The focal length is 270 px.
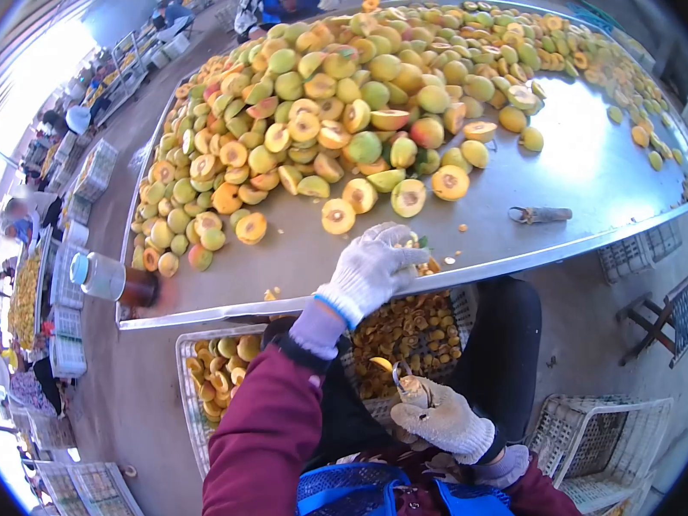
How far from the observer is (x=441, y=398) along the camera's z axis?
24.8 cm

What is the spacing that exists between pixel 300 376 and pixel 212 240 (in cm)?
37.6

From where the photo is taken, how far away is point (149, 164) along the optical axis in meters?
0.69

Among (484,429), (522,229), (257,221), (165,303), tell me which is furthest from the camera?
(165,303)

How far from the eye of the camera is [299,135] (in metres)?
0.43

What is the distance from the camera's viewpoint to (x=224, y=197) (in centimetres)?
49.7

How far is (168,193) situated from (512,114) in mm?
881

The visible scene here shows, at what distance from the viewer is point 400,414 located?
0.24 m

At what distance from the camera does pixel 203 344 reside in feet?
2.18

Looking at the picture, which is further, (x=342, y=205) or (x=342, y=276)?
(x=342, y=205)

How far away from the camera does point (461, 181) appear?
41.0cm

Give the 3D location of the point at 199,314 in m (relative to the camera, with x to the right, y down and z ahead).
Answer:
(-0.268, 0.106, 0.429)

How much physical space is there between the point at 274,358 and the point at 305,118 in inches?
15.70

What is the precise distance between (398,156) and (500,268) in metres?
0.25

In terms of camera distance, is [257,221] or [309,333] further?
[257,221]

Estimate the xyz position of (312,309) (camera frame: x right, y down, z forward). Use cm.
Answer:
(-3.8, 6.2, 31.4)

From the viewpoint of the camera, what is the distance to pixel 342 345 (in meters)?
0.36

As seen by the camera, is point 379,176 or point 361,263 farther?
point 379,176

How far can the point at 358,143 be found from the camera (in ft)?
1.41

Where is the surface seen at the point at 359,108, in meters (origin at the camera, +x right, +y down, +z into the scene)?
(0.029, -0.267, 0.418)

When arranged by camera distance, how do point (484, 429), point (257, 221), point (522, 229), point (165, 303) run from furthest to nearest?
point (165, 303) > point (257, 221) > point (522, 229) > point (484, 429)

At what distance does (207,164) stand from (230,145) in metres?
0.08

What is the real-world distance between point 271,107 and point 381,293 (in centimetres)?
41.1
